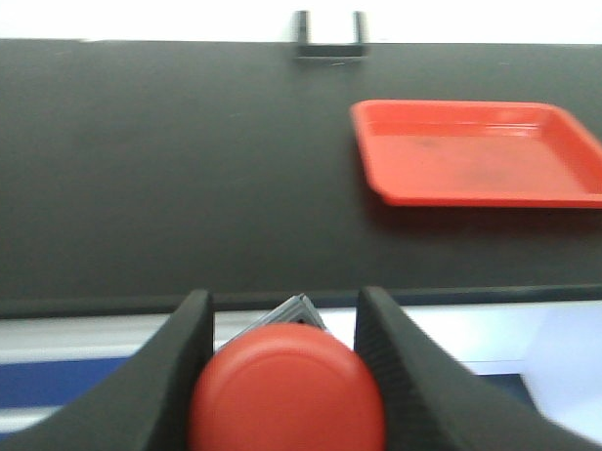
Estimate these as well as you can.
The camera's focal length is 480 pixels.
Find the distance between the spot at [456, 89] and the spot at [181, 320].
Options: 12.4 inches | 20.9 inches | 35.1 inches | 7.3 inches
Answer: 35.1 inches
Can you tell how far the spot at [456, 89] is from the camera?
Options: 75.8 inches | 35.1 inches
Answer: 35.1 inches
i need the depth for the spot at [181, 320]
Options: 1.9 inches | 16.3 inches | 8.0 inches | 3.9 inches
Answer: 3.9 inches
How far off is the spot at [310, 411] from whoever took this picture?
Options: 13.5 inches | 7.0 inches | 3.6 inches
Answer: 3.6 inches
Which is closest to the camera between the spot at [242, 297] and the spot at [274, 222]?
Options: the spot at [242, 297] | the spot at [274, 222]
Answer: the spot at [242, 297]
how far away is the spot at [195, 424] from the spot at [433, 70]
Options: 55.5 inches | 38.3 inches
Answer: 38.3 inches
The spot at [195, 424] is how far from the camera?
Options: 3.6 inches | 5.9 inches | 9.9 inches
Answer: 3.6 inches
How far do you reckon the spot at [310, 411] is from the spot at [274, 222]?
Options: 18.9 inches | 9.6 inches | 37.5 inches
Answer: 18.9 inches
